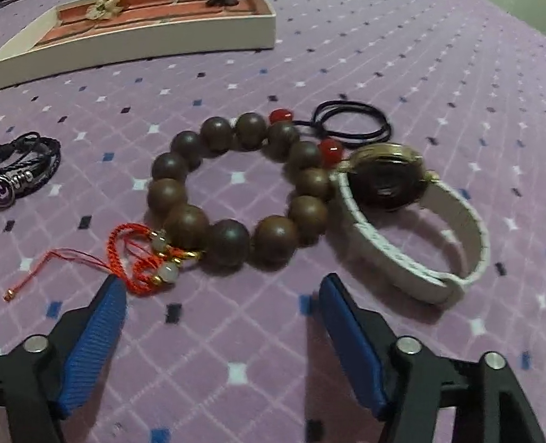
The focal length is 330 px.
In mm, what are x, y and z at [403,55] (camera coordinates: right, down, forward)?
(150, -176, 308)

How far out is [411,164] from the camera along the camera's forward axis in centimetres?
13.8

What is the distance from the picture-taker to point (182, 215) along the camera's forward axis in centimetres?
13.5

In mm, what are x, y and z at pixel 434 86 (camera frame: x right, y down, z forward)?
(157, -122, 265)

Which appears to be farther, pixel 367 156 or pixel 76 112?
pixel 76 112

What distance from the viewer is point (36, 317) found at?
113 millimetres

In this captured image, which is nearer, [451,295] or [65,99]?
[451,295]

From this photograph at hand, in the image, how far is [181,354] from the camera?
11.3cm

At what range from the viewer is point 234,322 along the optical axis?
0.123 metres

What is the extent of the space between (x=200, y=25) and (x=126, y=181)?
0.183m

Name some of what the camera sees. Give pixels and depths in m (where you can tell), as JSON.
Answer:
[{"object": "brick-patterned tray", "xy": [124, 42], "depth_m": 0.254}, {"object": "white-strap watch", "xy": [410, 220], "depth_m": 0.161}, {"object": "dark cord bracelet", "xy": [13, 169]}, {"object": "thin black hair tie", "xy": [352, 122]}, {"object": "brown bead bracelet", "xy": [235, 191]}]

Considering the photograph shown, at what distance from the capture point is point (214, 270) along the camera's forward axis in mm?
137

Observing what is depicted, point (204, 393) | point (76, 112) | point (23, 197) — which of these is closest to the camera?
point (204, 393)

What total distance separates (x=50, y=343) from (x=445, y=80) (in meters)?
0.358

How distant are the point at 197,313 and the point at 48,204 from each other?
4.34 inches

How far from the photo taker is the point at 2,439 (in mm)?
77

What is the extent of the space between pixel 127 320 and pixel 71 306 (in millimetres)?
28

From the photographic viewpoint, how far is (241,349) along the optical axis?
0.384ft
